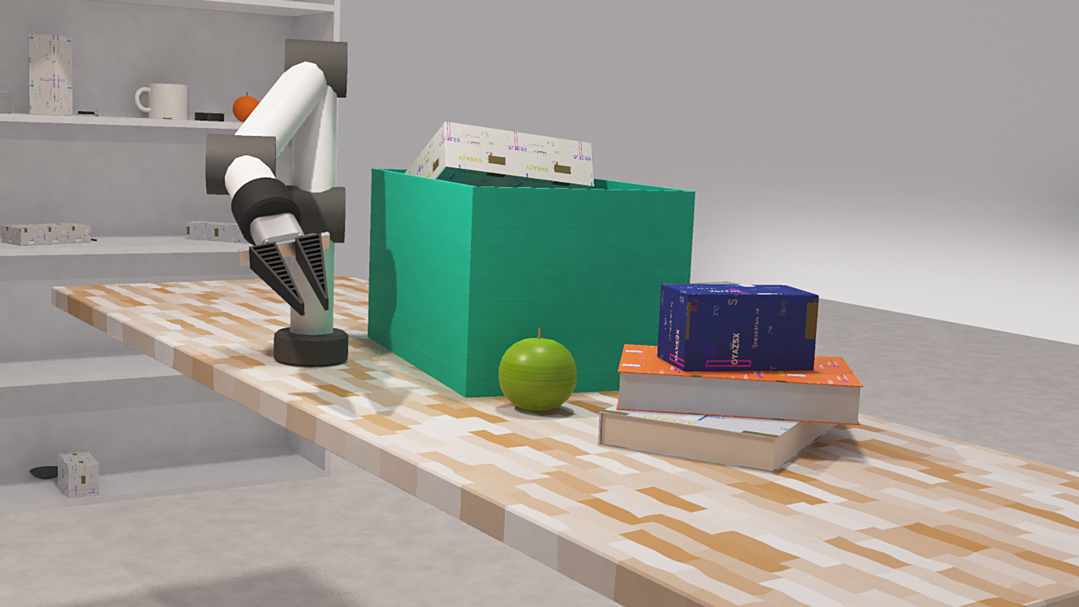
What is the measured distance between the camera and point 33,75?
2.901 m

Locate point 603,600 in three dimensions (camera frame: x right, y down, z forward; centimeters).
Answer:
(12.2, 57.0, 248.4)

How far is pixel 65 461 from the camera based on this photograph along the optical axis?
2.964 metres

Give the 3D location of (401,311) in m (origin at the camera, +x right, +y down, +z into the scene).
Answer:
(-0.165, 0.010, 1.555)

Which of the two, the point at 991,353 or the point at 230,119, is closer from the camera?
the point at 230,119

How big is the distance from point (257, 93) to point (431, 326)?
2013 mm

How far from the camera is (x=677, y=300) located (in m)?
1.205

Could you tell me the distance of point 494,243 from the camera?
1.340 m

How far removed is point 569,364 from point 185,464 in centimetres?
219.4

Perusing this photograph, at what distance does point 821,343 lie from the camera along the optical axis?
5.652 metres

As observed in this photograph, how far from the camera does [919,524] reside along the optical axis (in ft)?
3.202

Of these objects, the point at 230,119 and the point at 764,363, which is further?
the point at 230,119

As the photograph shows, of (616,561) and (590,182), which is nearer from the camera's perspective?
(616,561)

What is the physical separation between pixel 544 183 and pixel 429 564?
4.224ft

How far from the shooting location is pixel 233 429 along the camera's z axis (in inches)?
133.23

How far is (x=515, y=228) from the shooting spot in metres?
1.346

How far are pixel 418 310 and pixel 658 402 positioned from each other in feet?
1.338
